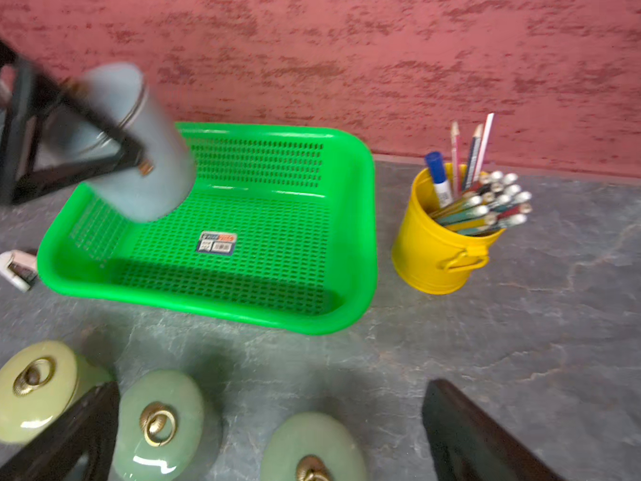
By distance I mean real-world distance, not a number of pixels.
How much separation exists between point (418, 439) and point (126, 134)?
0.359 meters

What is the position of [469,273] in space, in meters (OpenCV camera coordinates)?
(0.169, 0.034, 0.417)

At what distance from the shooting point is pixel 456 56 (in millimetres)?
450

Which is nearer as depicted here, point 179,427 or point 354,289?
point 179,427

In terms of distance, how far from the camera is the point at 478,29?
1.388 ft

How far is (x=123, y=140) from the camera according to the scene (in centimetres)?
17.7

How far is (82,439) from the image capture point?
0.073 meters

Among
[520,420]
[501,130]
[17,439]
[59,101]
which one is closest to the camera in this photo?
[59,101]

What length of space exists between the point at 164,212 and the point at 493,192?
0.268 meters

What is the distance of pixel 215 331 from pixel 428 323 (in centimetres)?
25.2

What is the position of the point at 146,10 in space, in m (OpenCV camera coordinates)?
(-0.258, -0.320, 0.422)

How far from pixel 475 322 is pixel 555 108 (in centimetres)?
31.0

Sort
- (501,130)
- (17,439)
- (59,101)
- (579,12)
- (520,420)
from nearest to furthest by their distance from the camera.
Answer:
(59,101) < (17,439) < (520,420) < (579,12) < (501,130)

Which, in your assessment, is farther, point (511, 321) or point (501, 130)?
point (501, 130)

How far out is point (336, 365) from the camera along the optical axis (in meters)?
0.373

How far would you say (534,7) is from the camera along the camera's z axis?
0.402 metres

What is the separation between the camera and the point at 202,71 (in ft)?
1.618

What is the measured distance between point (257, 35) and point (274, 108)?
115mm

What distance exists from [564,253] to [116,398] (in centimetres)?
52.3

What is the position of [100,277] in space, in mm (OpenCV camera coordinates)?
(-293, 47, 386)

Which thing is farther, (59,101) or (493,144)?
(493,144)

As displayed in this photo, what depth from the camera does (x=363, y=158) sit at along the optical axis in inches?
16.17

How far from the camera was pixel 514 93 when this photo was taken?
486 mm
